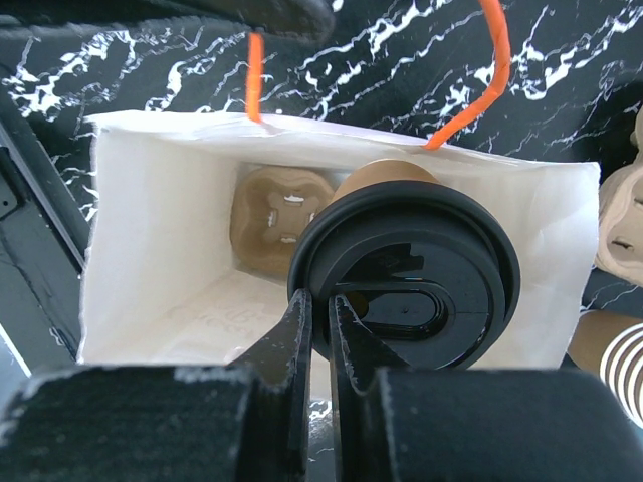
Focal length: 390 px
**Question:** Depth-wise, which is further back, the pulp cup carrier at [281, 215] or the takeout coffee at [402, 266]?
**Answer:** the pulp cup carrier

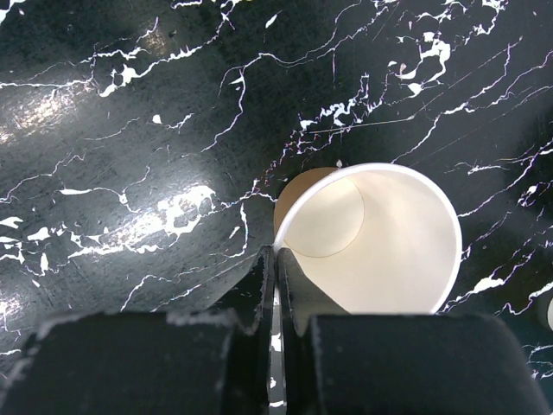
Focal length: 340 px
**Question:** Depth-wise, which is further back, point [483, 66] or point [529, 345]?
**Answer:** point [529, 345]

